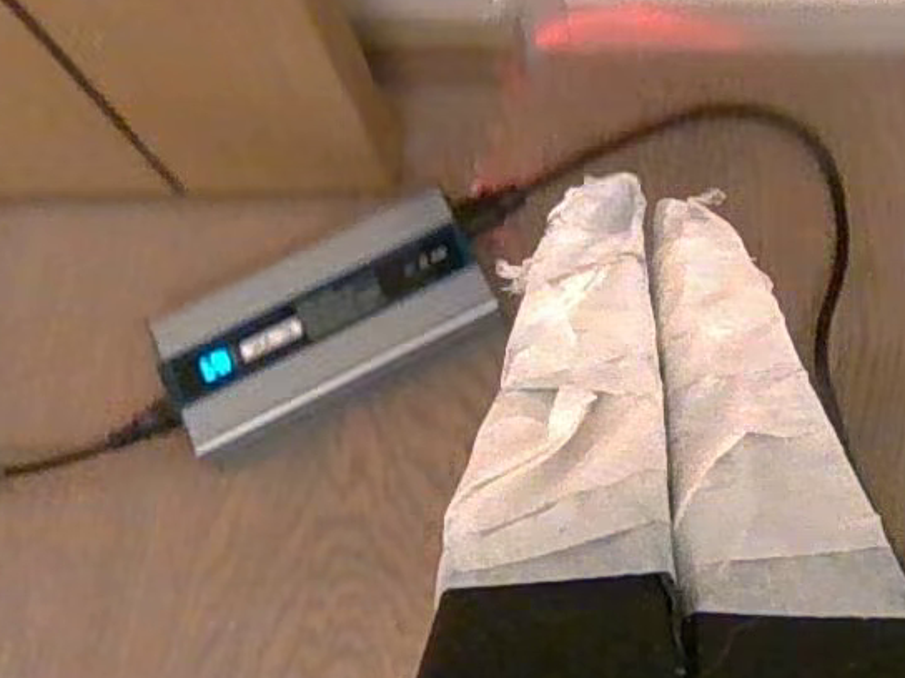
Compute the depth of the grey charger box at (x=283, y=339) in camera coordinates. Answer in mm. About 737 millimeters
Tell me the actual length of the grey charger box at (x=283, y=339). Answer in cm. About 22.6 centimeters
